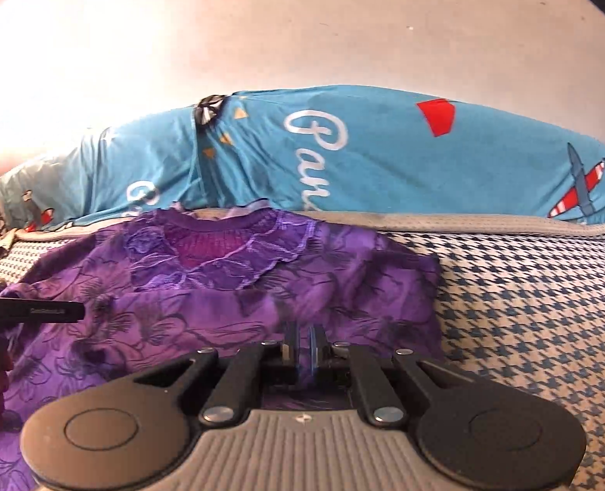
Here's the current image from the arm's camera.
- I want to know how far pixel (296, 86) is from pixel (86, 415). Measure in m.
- Approx. 0.478 m
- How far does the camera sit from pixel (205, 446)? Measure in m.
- Approx. 0.043 m
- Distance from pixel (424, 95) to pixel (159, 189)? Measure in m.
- Approx. 0.428 m
